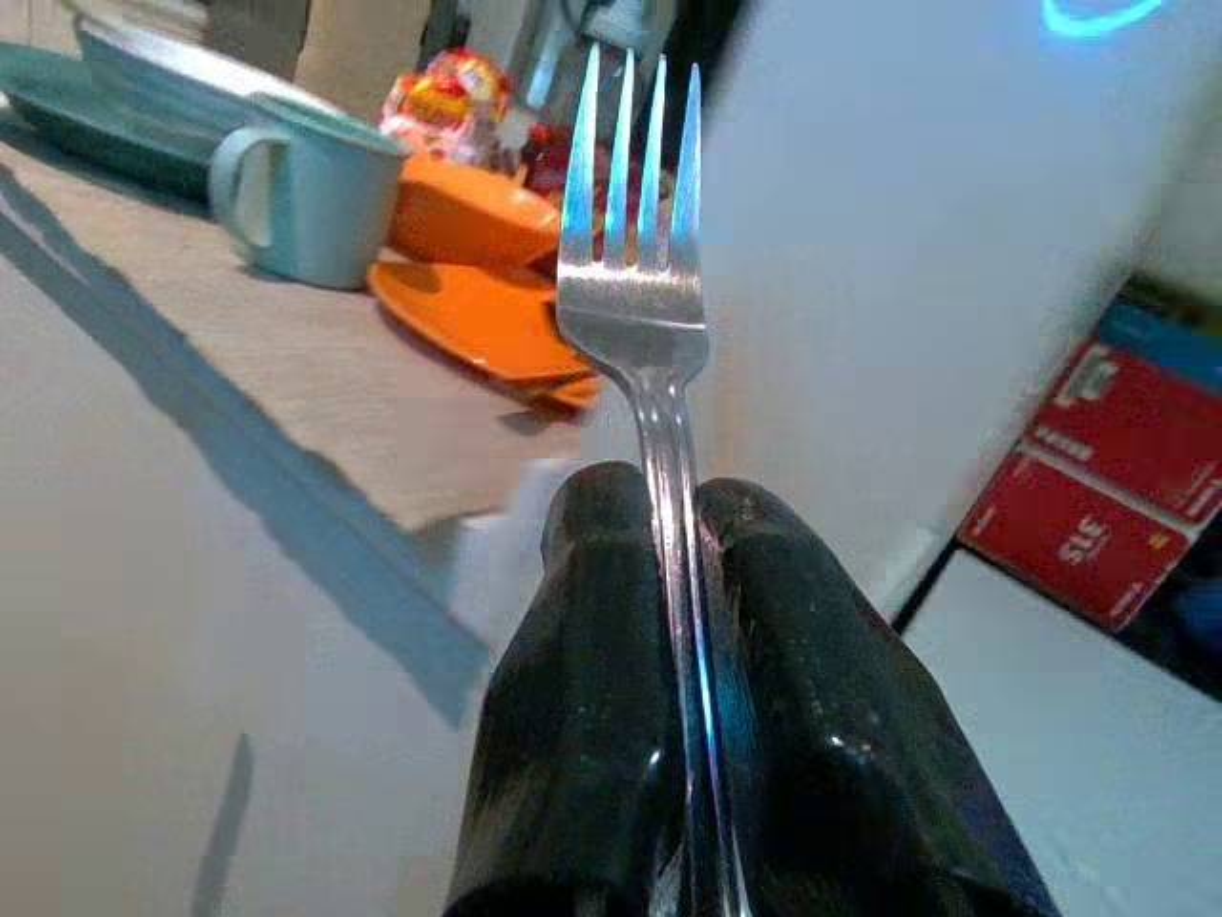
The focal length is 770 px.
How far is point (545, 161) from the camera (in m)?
0.681
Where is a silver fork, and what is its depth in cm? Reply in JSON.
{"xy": [634, 316], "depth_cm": 12.7}
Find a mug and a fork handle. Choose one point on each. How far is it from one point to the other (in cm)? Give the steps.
Mug: pixel (308, 218), depth ≈ 39.4 cm
Fork handle: pixel (655, 392), depth ≈ 11.6 cm
Offset in the image plane ≈ 19.5 cm
Depth offset = 39.4 - 11.6 = 27.8 cm
Total distance = √(offset in the image plane² + depth offset²) = √(19.5² + 27.8²) = 34.0 cm
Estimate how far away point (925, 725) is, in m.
0.060
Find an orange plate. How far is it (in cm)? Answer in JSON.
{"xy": [440, 297], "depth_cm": 45.3}
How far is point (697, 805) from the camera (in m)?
0.069
